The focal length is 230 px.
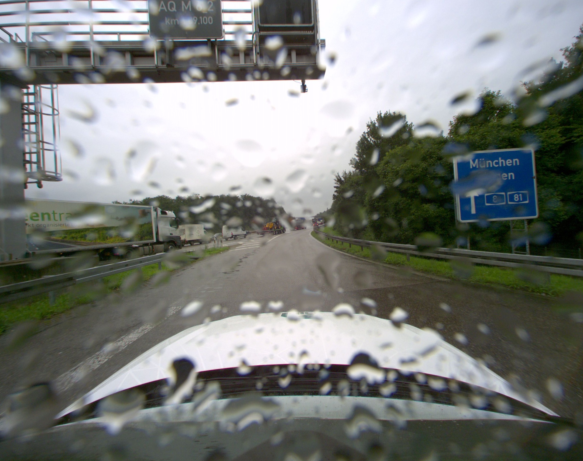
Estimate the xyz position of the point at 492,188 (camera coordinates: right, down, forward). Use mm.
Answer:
(6525, -1349, 7133)

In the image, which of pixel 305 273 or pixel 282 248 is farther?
pixel 282 248

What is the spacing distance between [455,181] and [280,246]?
13251mm

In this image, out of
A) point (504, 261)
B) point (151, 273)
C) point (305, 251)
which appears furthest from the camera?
point (305, 251)

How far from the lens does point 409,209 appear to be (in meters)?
12.5

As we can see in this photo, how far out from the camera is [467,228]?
11.2m

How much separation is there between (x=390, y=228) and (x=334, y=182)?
1033 inches

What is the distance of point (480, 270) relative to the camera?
6.12 m

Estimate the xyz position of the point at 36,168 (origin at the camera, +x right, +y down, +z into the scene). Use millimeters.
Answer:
(-7085, -1720, 6449)

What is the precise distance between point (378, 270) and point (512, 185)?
505 centimetres

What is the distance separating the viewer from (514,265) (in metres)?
4.81

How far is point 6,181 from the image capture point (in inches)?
230

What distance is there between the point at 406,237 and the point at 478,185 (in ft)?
19.7

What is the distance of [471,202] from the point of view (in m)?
7.18

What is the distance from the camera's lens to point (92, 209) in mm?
14169

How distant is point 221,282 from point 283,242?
16.3 metres

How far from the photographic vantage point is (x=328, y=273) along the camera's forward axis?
288 inches

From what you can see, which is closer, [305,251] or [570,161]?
[305,251]

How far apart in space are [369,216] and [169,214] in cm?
1654

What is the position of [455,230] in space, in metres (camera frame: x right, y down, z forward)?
(8.84, 0.01, 11.94)

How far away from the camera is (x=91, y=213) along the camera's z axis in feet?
46.4

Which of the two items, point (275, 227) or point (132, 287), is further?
point (275, 227)

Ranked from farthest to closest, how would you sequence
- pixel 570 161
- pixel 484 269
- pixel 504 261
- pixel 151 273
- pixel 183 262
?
1. pixel 570 161
2. pixel 183 262
3. pixel 151 273
4. pixel 484 269
5. pixel 504 261
